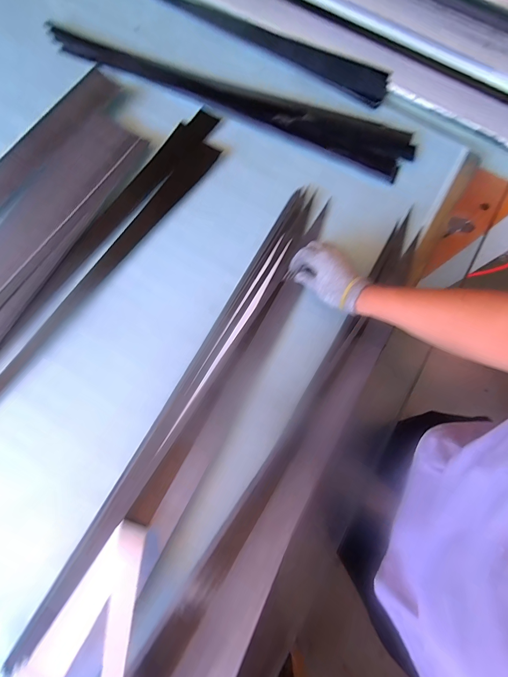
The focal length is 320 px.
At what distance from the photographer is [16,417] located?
1.647 feet

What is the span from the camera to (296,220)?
1.886ft

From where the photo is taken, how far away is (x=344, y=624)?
1.257 metres

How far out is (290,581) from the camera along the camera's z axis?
1.296 meters

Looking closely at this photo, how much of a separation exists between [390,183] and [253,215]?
0.869 feet

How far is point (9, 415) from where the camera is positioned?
1.645ft

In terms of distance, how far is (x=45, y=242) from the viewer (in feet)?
2.172

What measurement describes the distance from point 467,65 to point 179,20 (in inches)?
23.18

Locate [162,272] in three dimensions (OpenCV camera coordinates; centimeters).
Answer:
(-16.0, -11.6, 56.9)

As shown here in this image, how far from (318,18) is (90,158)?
55.2cm

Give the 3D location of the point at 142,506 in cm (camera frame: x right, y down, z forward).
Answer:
(-16.2, 24.5, 47.1)

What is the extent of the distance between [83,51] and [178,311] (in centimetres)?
60.7

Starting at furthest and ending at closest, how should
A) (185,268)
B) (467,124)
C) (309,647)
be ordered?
(309,647)
(467,124)
(185,268)

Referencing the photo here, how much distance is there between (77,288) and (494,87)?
2.749 feet

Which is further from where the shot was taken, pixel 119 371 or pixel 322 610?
pixel 322 610

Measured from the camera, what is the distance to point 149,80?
66.1 cm

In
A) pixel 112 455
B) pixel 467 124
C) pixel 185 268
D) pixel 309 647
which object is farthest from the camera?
pixel 309 647

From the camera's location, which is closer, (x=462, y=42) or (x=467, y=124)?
(x=462, y=42)

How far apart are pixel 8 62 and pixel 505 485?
1108 mm

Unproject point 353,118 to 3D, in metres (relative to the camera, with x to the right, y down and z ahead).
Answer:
(0.194, -0.429, 0.629)

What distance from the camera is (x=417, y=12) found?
545 mm

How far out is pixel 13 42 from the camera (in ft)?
2.341
